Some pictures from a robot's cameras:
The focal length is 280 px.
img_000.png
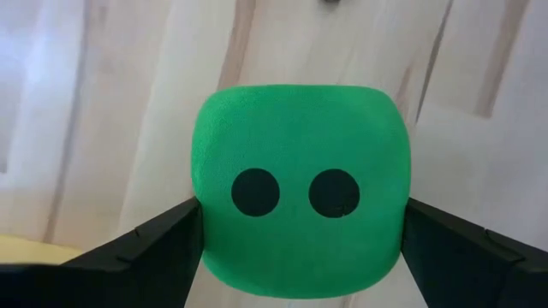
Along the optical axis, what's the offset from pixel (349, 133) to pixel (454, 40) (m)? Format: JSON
{"estimate_m": 0.082}
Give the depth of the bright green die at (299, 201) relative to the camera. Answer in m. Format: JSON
{"estimate_m": 0.094}
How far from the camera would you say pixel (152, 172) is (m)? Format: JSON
{"estimate_m": 0.188}
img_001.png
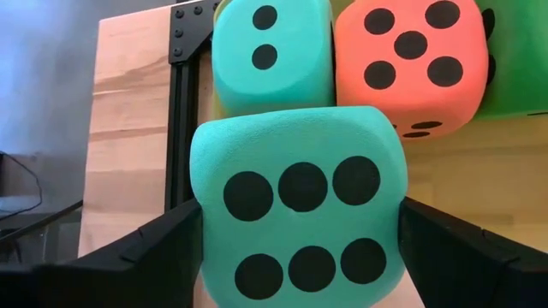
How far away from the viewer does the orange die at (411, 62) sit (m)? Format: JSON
{"estimate_m": 0.148}
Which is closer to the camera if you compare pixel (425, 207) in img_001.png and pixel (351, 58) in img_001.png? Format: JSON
{"estimate": "pixel (425, 207) in img_001.png"}
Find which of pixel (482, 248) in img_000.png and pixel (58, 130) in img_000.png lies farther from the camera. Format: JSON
{"estimate": "pixel (58, 130) in img_000.png"}
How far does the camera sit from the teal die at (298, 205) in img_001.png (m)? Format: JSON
{"estimate_m": 0.094}
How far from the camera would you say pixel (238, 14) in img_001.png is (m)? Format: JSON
{"estimate_m": 0.181}
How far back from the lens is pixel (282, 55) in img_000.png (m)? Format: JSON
{"estimate_m": 0.180}
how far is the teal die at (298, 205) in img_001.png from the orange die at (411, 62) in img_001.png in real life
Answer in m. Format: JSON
{"estimate_m": 0.108}
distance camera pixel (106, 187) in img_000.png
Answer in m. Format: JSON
{"estimate_m": 0.190}
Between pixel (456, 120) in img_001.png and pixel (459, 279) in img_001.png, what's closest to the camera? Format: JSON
{"estimate": "pixel (459, 279) in img_001.png"}
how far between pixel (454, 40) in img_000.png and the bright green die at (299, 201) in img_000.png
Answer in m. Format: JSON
{"estimate_m": 0.159}
